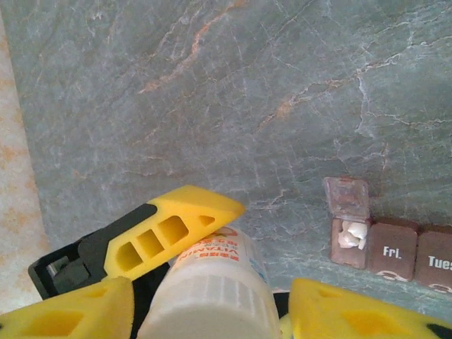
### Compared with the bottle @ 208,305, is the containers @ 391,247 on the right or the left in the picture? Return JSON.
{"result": "right"}

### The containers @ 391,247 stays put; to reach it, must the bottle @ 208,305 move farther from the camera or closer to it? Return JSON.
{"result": "farther"}

